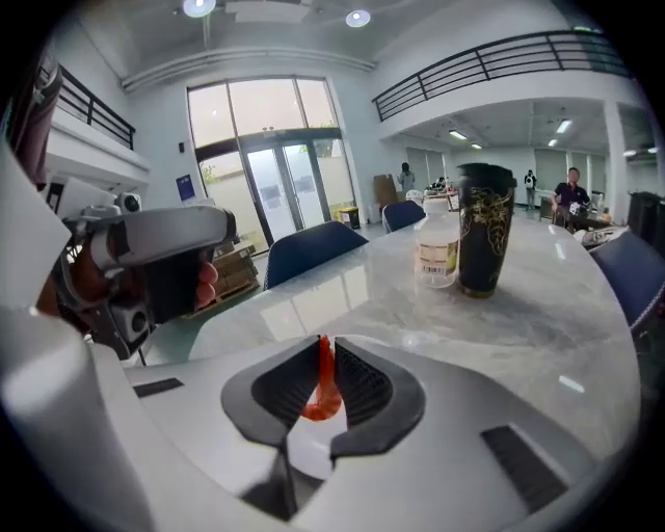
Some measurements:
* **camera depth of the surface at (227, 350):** 8.4 inches.
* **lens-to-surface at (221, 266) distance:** 71.0 inches.
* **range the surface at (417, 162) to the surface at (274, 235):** 191.3 inches.
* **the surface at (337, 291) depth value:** 12.2 inches.
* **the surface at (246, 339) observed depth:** 9.2 inches.
